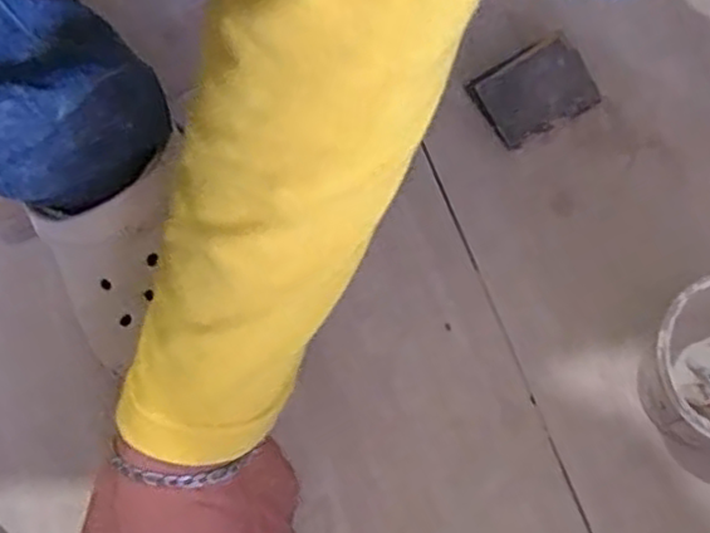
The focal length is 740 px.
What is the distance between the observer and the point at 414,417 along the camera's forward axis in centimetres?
45.9

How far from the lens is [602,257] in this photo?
1.612 ft

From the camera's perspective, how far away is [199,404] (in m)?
0.30

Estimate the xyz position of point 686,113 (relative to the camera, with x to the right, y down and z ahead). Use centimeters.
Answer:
(23.7, -10.8, 51.9)

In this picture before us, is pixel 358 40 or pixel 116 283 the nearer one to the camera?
pixel 358 40

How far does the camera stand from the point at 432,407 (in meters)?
0.46

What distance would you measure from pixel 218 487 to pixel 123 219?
0.18 meters

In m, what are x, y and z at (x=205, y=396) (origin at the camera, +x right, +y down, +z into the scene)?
(-0.059, 0.053, 0.303)

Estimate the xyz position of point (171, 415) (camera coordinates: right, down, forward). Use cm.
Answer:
(-7.4, 6.1, 30.7)

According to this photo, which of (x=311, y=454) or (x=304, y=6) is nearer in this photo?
(x=304, y=6)

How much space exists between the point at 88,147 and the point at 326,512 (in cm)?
24.4

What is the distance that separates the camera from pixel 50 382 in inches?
19.50

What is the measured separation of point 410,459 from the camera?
0.45m

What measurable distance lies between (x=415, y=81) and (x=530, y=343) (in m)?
0.26

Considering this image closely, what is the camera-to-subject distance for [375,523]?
0.44 m

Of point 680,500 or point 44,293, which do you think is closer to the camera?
point 680,500

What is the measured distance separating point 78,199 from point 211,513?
21.8 centimetres

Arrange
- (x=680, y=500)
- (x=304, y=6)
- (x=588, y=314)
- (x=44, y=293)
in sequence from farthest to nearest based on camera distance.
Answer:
(x=44, y=293) → (x=588, y=314) → (x=680, y=500) → (x=304, y=6)

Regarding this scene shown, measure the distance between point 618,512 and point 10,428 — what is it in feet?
1.25

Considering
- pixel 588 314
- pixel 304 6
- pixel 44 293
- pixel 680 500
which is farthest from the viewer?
pixel 44 293

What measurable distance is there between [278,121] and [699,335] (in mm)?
315

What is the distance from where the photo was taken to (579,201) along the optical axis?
506mm

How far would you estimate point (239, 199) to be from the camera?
0.905ft
